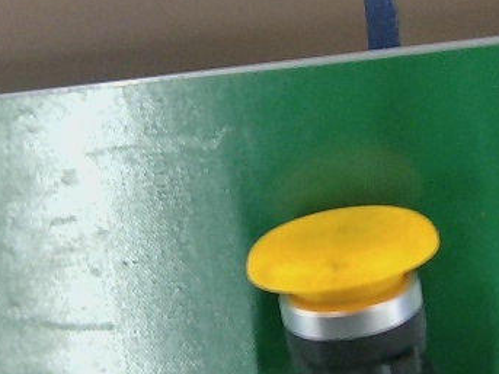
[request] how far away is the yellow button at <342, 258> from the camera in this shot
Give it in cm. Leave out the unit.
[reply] 14.4
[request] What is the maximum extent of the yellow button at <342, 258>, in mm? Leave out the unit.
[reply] 43
